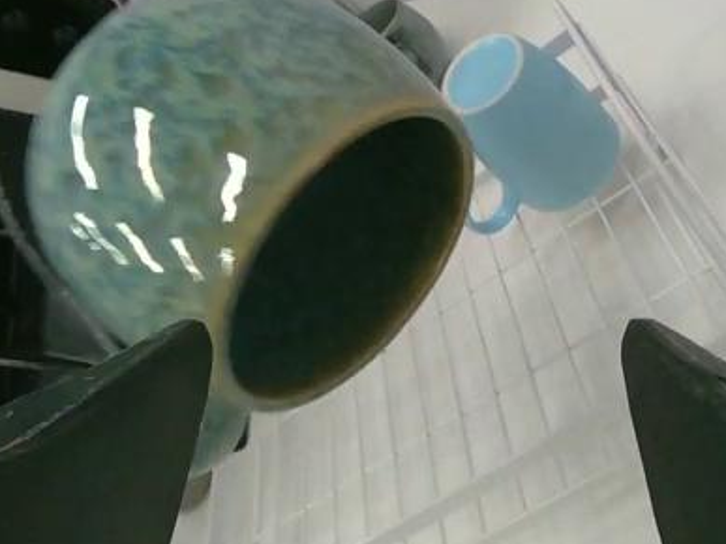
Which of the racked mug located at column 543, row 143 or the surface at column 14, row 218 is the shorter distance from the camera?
Looks like the surface at column 14, row 218.
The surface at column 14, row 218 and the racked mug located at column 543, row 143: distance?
About 29.6 centimeters.
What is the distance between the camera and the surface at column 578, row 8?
I'd estimate 65.9 centimeters.
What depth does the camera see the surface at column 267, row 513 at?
Estimated at 59.4 centimeters.
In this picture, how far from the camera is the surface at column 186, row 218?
Approximately 15.6 centimeters.
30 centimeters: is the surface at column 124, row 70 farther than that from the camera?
Nope
